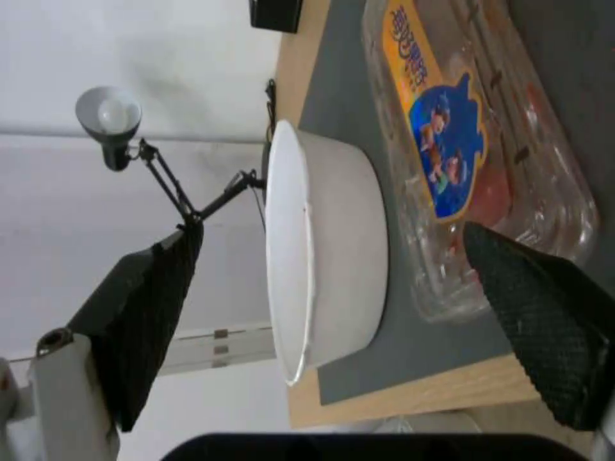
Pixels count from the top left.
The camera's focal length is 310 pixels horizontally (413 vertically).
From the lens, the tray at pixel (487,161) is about seven inches away.
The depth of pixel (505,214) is seven inches.
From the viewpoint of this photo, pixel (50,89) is thirty-one inches away.
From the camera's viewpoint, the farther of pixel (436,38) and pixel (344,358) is pixel (344,358).
